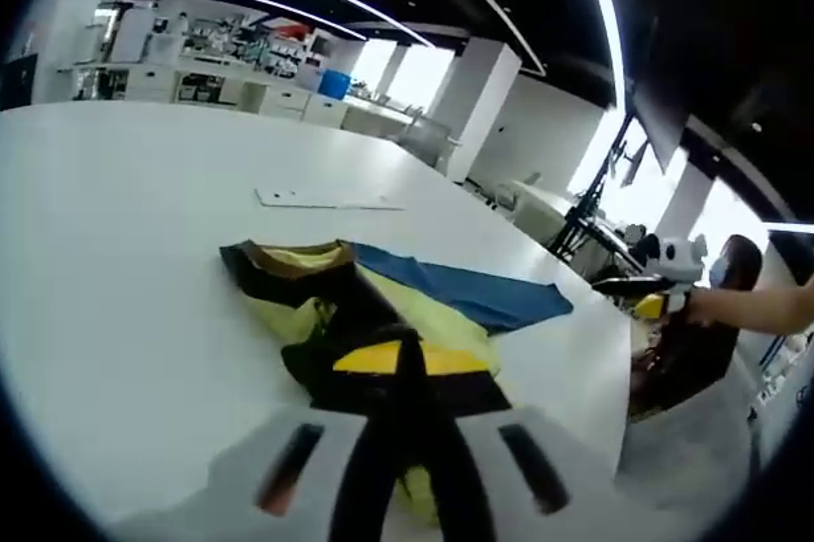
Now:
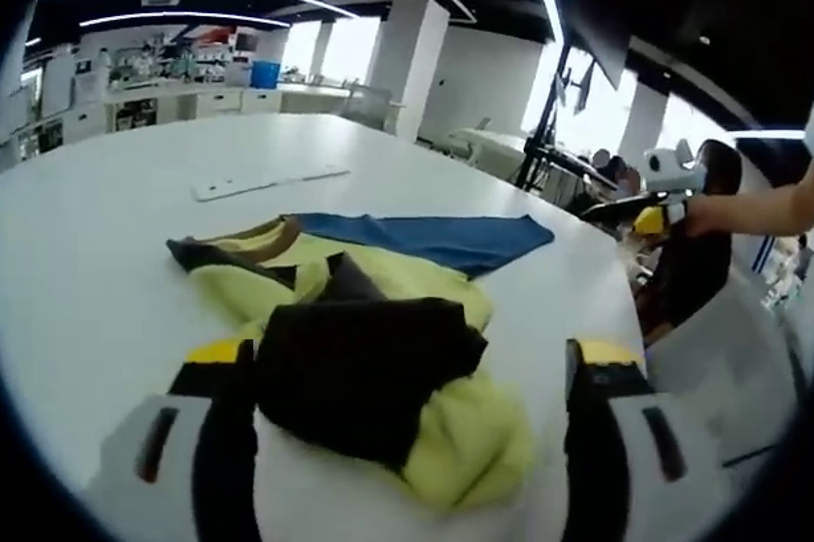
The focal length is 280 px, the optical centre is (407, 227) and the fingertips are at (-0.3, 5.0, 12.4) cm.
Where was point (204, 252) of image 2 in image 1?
[258, 260]
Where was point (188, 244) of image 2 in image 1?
[246, 249]
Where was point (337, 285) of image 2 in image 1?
[377, 319]
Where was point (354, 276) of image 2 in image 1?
[394, 313]
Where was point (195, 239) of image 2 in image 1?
[254, 243]
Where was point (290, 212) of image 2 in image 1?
[346, 239]
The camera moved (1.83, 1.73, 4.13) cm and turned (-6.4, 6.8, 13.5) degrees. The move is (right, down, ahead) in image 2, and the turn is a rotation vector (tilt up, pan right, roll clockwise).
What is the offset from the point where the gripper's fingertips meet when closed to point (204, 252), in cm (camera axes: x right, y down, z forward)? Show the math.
Match in image 1: (258, 260)
Lens distortion: too large to triangulate
Estimated depth ~ 19.2 cm
Right of the camera ~ -17.2 cm
Down from the camera ~ 2.1 cm
From the fingertips = (right, down, depth) - fingertips = (-17.2, 2.1, 19.2) - (-0.3, 5.0, 12.4) = (-16.9, -2.9, 6.8) cm
Would closing now pinch that exact spot? no
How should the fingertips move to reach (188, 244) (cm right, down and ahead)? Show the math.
Match in image 1: (246, 249)
Lens distortion: too large to triangulate
Estimated depth ~ 19.6 cm
Right of the camera ~ -19.8 cm
Down from the camera ~ 1.5 cm
From the fingertips = (right, down, depth) - fingertips = (-19.8, 1.5, 19.6) - (-0.3, 5.0, 12.4) = (-19.5, -3.5, 7.2) cm
Would closing now pinch that exact spot? no
